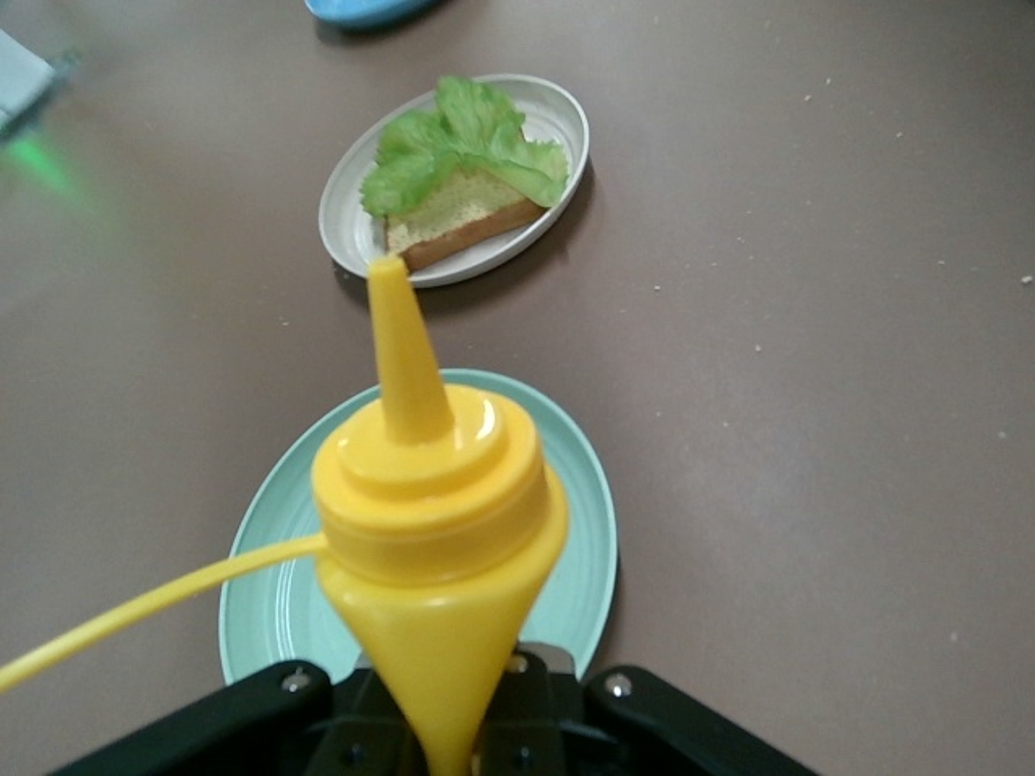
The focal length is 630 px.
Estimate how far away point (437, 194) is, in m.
0.424
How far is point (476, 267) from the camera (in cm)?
37.9
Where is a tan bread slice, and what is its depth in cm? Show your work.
Pixel: (473, 209)
Opposite edges: (385, 242), (511, 188)
Apparent span = √((511 - 385)² + (242 - 188)²) = 137 px
Actual span ≈ 9.1 cm
Depth = focal length × actual span / apparent span = 630 × 9.1 / 137 = 41.8 cm
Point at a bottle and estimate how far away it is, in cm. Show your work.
Pixel: (440, 493)
Opposite edges: (313, 486), (557, 558)
Apparent span = √((557 - 313)² + (558 - 486)²) = 254 px
Actual span ≈ 4.2 cm
Depth = focal length × actual span / apparent span = 630 × 4.2 / 254 = 10.4 cm
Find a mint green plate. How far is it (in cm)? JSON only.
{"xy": [275, 610], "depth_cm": 31.0}
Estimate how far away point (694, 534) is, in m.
0.279
